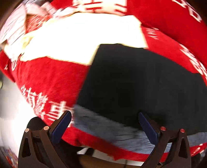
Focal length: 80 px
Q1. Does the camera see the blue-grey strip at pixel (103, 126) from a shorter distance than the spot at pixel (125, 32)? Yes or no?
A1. yes

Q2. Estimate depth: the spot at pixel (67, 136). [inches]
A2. 4.5

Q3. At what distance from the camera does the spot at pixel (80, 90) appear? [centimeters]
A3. 13.2

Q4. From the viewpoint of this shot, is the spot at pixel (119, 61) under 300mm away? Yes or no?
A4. yes

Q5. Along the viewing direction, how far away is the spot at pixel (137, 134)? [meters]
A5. 0.103

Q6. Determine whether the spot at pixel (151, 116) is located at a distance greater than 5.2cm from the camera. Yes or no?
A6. yes

